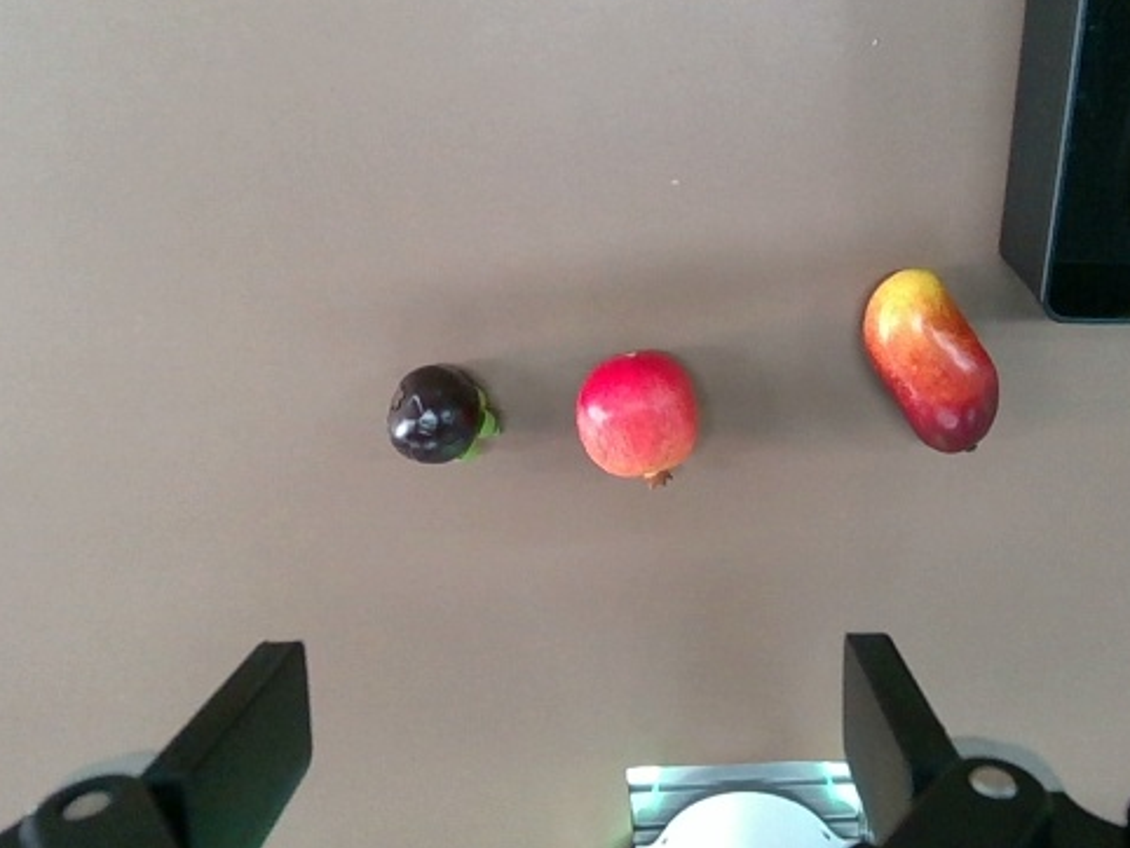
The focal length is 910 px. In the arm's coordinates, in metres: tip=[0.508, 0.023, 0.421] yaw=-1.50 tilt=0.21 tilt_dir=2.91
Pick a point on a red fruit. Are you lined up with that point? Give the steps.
Red fruit: at (638, 408)
Going straight down, the gripper lands at: (665, 216)
Gap right in the picture ≈ -0.014 m
Gap up in the picture ≈ -0.104 m
Picture right, in the arm's axes = (cos(yaw), sin(yaw)) = (cos(-1.50), sin(-1.50)) = (0.071, -0.997)
Picture up, in the arm's axes = (-sin(yaw), cos(yaw)) = (0.997, 0.071)
Move = gap right × picture right + gap up × picture up = -0.014 × (0.071, -0.997) + (-0.104) × (0.997, 0.071) = (-0.105, 0.007) m
Goal = tip + move = (0.508, 0.023) + (-0.105, 0.007) = (0.403, 0.030) m
Length of the move = √((-0.105)² + 0.007²) = 0.105 m
Lined up (within 0.02 m)? 0.105 ≥ 0.02, so no
